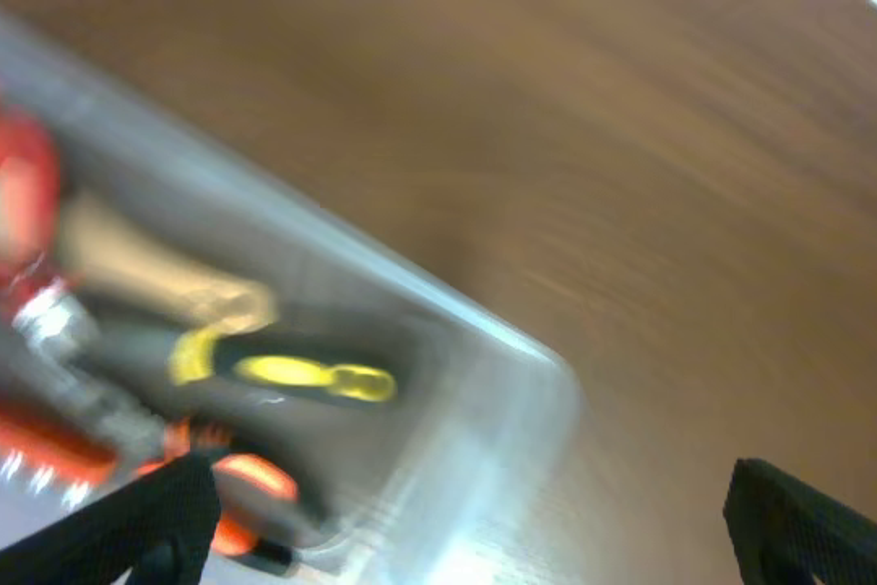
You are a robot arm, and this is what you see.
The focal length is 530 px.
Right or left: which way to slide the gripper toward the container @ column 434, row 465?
left
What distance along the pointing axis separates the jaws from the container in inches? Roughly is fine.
~6 in
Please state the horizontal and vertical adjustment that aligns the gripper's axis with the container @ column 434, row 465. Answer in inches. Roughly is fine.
1 in to the left and 5 in down
